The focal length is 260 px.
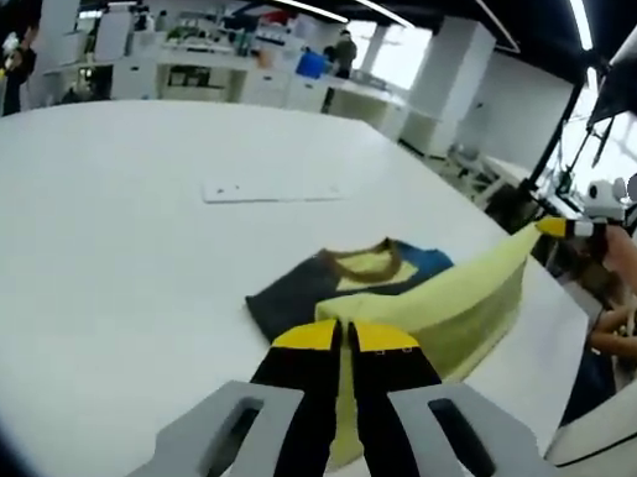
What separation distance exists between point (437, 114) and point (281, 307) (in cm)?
410.5

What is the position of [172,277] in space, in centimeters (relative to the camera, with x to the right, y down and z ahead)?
(-16.8, 4.8, 26.7)

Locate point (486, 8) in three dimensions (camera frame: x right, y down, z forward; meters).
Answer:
(2.157, -2.998, 1.861)

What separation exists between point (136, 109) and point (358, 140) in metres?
0.756

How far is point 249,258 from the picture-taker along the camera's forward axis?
0.326m

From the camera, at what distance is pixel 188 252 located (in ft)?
0.988

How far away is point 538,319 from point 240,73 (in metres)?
2.570

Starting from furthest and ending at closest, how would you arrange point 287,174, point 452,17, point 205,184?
point 452,17
point 287,174
point 205,184

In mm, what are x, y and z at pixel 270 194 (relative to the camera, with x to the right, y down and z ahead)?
(-84, -74, 443)

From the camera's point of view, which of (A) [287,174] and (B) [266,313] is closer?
(B) [266,313]

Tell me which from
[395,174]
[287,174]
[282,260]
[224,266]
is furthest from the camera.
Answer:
[395,174]

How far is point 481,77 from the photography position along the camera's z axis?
3051mm

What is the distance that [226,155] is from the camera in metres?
0.516

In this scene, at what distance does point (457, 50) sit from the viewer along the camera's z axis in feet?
9.195

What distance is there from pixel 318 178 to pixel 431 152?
12.169 feet

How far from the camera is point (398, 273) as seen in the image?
0.371m

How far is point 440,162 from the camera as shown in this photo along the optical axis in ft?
11.869

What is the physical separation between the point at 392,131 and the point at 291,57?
1514 mm

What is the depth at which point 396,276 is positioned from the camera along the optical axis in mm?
367

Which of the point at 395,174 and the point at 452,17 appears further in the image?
the point at 452,17

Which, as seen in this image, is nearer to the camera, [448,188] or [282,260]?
[282,260]

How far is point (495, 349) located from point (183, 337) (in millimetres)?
395

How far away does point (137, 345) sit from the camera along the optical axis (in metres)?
0.195
